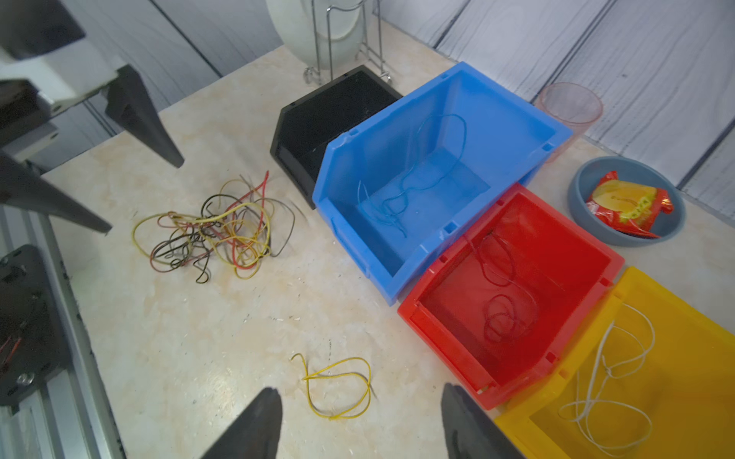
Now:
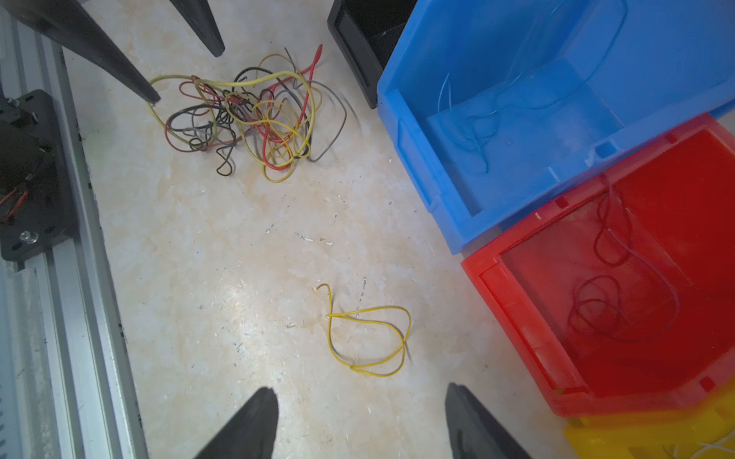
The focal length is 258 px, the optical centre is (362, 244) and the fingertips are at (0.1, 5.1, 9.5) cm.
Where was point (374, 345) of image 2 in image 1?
[346, 394]
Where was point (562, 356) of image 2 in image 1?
[476, 364]
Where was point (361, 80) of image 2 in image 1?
[300, 190]
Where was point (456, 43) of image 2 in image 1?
[359, 162]
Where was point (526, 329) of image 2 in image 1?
[449, 351]
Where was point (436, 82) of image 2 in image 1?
[354, 185]
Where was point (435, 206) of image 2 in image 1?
[368, 275]
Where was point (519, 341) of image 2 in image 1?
[448, 362]
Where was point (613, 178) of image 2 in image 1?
[471, 236]
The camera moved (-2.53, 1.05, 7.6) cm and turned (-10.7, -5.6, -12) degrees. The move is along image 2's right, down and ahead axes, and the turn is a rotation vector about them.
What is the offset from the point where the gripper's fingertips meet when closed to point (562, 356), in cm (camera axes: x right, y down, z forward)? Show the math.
Same point in image 1: (476, 364)
Lens distortion: small
With the camera's turn undone = (476, 364) rotated by (10.7, 5.6, 12) degrees = (475, 336)
Parallax in x = 475 − 562 = -87 px
Pixels from centre = 475 − 362 = 113 px
Depth = (focal length × move right − pixels from centre × move ahead) / parallax = (258 × (-2.53) − 113 × 7.6) / (-87) = (-652.74 − 858.8) / (-87) = -1511.54 / (-87) = 17.4 cm
Right of the camera ≈ 13.6 cm
Down from the camera ≈ 7.1 cm
From the fingertips = (right, down, depth) − fingertips = (13.6, 7.1, 17.4) − (0.1, 5.1, 9.5) = (13.5, 2.0, 7.9) cm
Is that point where the fingertips would close? no
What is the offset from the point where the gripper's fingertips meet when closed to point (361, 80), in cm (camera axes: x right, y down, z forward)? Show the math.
Same point in image 1: (300, 190)
Lens distortion: small, but non-square pixels can throw off triangulation
Estimated depth ≈ 25.9 cm
Right of the camera ≈ -0.1 cm
Down from the camera ≈ -15.4 cm
From the fingertips = (right, down, depth) − fingertips = (-0.1, -15.4, 25.9) − (0.1, 5.1, 9.5) = (-0.2, -20.5, 16.4) cm
Is that point where the fingertips would close? no
